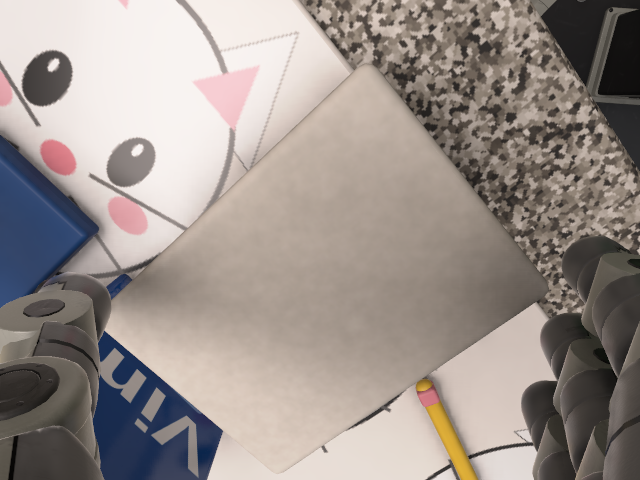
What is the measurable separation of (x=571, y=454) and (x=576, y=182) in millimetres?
235

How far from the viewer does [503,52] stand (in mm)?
264

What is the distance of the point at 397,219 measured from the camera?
162mm

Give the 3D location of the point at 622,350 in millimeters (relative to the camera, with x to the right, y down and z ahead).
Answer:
(67, 24, 92)

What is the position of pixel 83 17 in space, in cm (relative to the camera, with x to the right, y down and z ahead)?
(-14.6, -13.8, 25.8)

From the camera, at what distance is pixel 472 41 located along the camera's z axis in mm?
263

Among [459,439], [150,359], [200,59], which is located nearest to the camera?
[150,359]

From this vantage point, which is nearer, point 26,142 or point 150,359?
point 150,359

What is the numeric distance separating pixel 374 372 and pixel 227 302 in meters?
0.072

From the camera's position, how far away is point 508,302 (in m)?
0.172

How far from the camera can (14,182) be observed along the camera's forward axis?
27.4 cm

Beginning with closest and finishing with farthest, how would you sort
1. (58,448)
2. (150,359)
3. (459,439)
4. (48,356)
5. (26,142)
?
(58,448), (48,356), (150,359), (26,142), (459,439)

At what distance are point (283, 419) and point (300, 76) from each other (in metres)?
0.201

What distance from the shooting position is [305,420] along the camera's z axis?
196mm

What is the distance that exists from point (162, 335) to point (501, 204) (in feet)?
0.780

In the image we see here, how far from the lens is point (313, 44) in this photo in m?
0.259

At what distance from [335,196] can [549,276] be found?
9.06 inches

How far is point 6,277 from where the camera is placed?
297 millimetres

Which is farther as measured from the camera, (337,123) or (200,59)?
(200,59)

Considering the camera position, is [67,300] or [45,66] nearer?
[67,300]

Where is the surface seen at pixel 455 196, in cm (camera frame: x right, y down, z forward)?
(5.1, -1.7, 15.9)

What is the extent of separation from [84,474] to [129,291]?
0.108 meters

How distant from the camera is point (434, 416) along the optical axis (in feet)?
1.100
